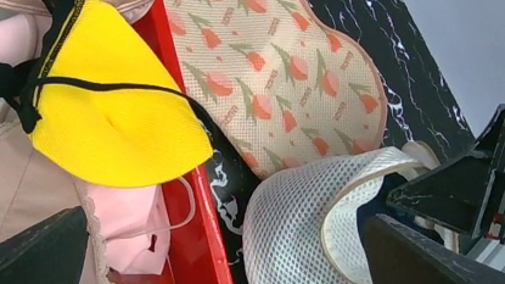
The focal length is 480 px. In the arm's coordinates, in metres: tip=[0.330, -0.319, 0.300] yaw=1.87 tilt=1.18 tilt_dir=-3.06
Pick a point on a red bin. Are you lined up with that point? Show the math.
Red bin: at (211, 279)
Going straight down, the gripper lands at: (98, 253)
Gap right in the image ≈ 0.098 m
Gap up in the image ≈ -0.014 m
Image right, in the arm's axes = (cos(yaw), sin(yaw)) = (cos(1.87), sin(1.87)) = (-0.295, 0.956)
Image up, in the arm's axes = (-sin(yaw), cos(yaw)) = (-0.956, -0.295)
Move = gap right * image right + gap up * image up = 0.098 * (-0.295, 0.956) + (-0.014) * (-0.956, -0.295) = (-0.016, 0.098) m
Goal = tip + move = (0.330, -0.319) + (-0.016, 0.098) = (0.314, -0.221) m
Length of the move = sqrt((-0.016)^2 + 0.098^2) = 0.099 m
Lined up (within 0.02 m)? 0.099 >= 0.02, so no
